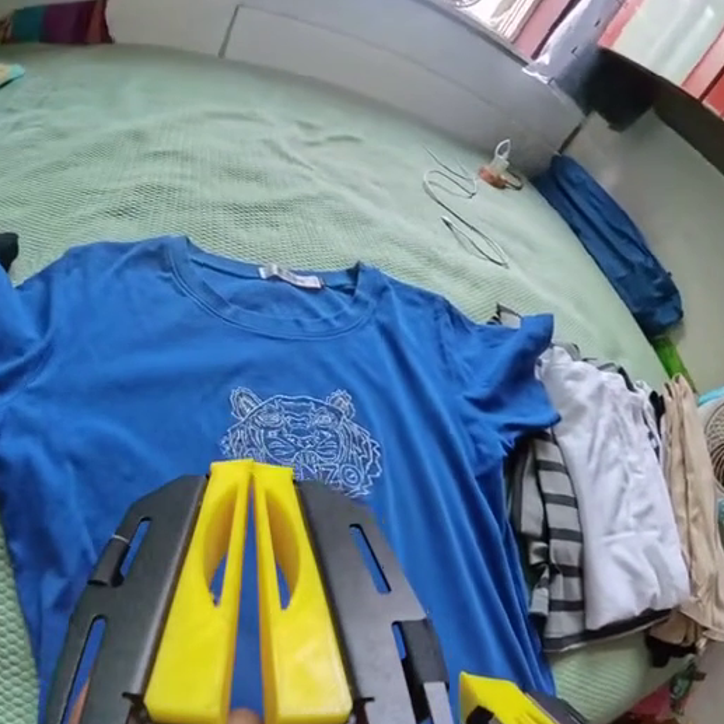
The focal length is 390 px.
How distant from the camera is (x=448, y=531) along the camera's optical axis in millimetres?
377

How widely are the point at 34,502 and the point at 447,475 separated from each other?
39.6 cm

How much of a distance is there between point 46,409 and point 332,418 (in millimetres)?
262

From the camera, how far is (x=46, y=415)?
0.238m

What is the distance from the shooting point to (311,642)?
6.1cm

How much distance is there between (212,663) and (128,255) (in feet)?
1.427

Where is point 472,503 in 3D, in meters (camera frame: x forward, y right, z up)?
(0.413, 0.127, -0.145)

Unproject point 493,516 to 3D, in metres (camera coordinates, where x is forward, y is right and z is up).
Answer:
(0.410, 0.152, -0.158)

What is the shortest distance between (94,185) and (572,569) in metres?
0.807

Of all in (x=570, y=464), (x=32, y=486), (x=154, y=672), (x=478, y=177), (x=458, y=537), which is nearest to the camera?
(x=154, y=672)

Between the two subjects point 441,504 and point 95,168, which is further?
point 95,168

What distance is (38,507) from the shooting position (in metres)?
0.196

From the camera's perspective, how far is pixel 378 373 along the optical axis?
457 millimetres

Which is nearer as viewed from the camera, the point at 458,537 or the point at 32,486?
the point at 32,486

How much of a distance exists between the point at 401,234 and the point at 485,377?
1.047 feet

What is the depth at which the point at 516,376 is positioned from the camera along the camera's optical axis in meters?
0.528

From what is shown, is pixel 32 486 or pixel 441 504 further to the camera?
pixel 441 504

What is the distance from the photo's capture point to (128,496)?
246 mm

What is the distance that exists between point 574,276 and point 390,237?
0.773 m

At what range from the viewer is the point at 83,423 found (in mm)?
255

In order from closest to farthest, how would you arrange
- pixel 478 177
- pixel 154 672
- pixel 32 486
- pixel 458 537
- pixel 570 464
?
pixel 154 672 → pixel 32 486 → pixel 458 537 → pixel 570 464 → pixel 478 177

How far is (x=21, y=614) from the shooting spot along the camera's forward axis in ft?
0.535

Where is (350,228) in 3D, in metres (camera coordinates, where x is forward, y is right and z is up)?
(0.649, -0.010, 0.216)
